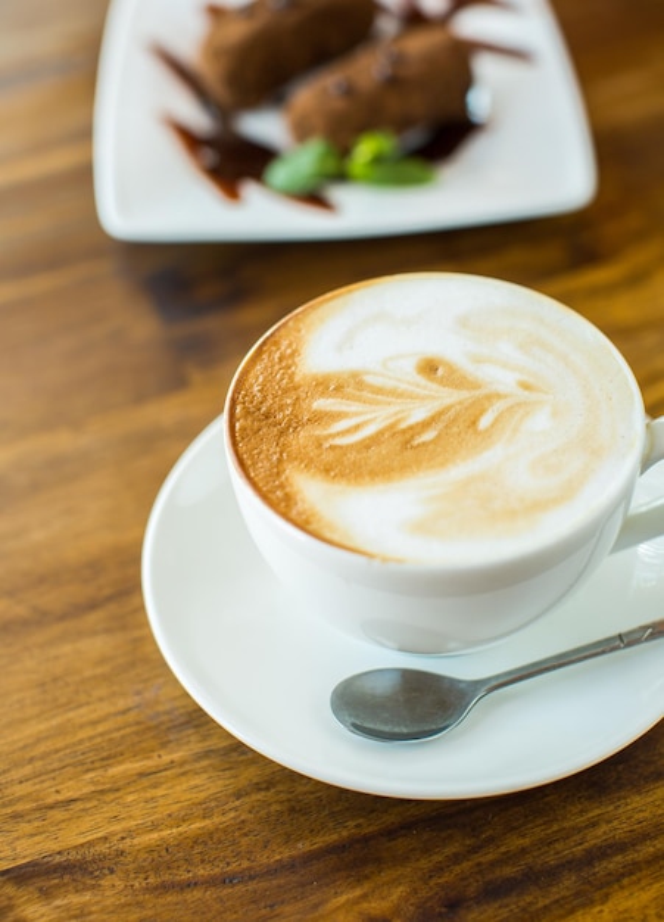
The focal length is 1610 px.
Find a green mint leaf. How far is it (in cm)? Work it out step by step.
Position in the image: (393, 173)
Opposite edges: (348, 173), (435, 171)
Apparent span = sqrt((435 - 348)^2 + (173 - 171)^2) = 87 px
True span: about 3.2 cm
Distance from the camera = focal length * true span / apparent span = 1610 * 3.2 / 87 = 59.2 cm
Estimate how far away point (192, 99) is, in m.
0.650
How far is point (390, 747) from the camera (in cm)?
40.9
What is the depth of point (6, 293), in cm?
56.6
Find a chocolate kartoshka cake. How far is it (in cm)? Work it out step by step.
Position in the image: (385, 87)
Opposite edges: (287, 120), (468, 61)
Apparent span = sqrt((468 - 287)^2 + (120 - 61)^2) = 190 px
True span: about 7.5 cm
Distance from the camera = focal length * true span / apparent span = 1610 * 7.5 / 190 = 63.6 cm
